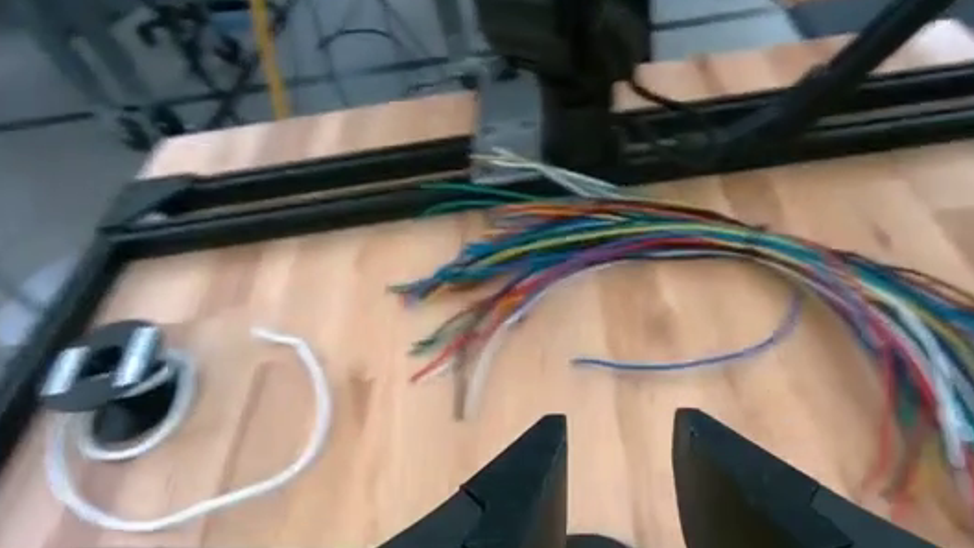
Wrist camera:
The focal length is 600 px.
> Which direction, left or right, aligns the end effector with the black spool located at (106,368)? Reply in plain English.
For the black spool located at (106,368), it's left.
> how far do I still have to push forward to be even with the black spool located at (106,368)
I need it in cm. Reply in plain English.
It's 22.2 cm.
